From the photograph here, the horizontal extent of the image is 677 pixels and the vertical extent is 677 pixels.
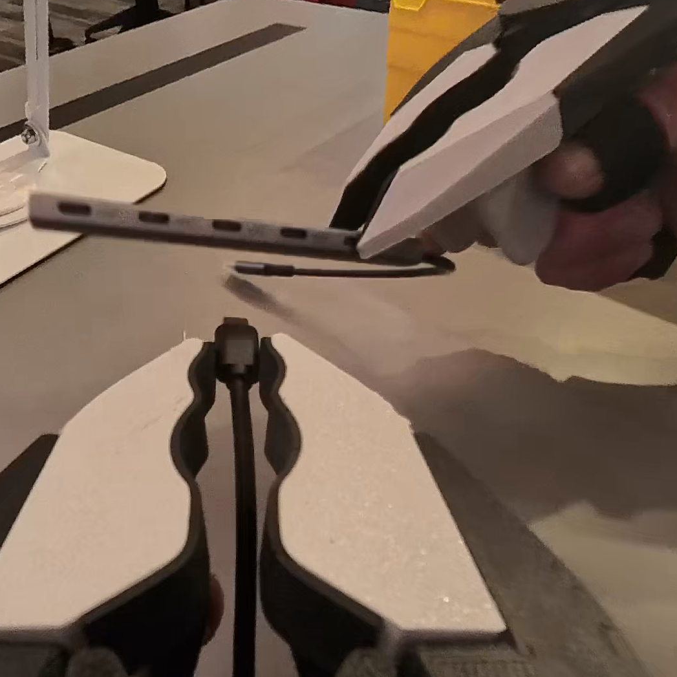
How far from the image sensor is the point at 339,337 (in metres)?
0.293

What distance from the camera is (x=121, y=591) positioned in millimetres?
59

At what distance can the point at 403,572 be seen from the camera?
0.069 m

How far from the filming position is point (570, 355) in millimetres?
302

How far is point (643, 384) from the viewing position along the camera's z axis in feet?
0.957

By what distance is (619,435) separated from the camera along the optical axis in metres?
0.265

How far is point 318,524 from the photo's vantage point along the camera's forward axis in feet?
0.244

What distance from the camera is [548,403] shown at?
0.275 metres

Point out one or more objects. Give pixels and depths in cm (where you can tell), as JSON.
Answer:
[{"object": "black usb-c cable", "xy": [243, 490]}, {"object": "hub", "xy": [191, 228], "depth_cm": 14.7}, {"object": "yellow bin", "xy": [440, 26], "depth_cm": 42.0}]
